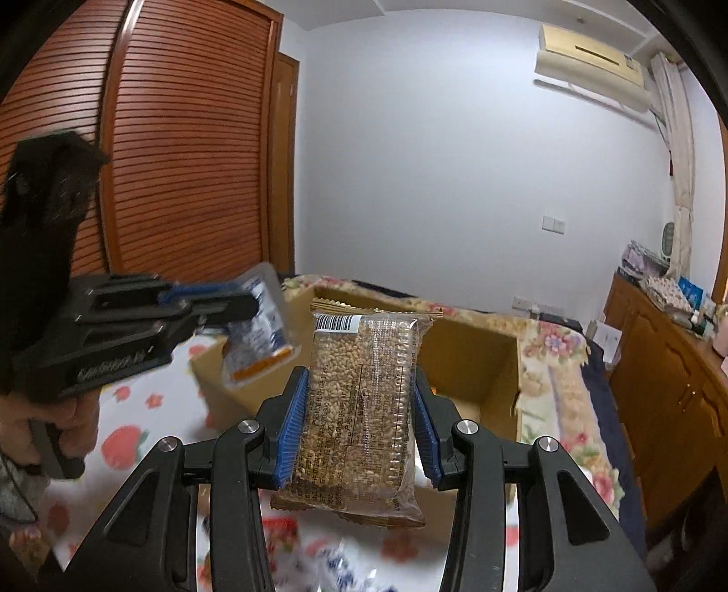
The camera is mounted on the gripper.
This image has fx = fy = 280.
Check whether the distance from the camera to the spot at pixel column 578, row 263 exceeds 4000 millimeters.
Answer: No.
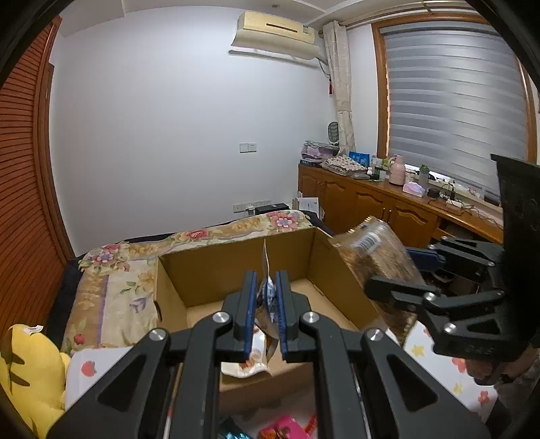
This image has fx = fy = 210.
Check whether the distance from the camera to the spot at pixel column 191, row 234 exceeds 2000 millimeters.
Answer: No.
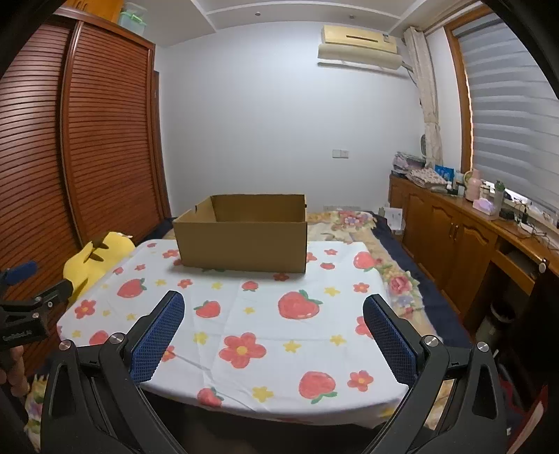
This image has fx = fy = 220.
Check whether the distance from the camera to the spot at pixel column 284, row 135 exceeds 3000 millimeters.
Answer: No.
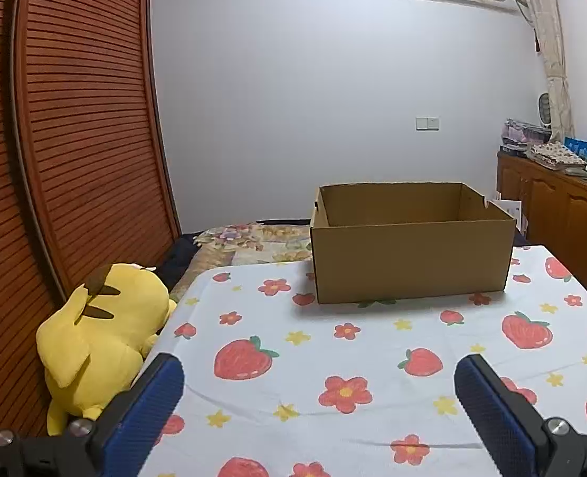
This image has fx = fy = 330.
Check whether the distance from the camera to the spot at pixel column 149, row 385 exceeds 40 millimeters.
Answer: Yes.
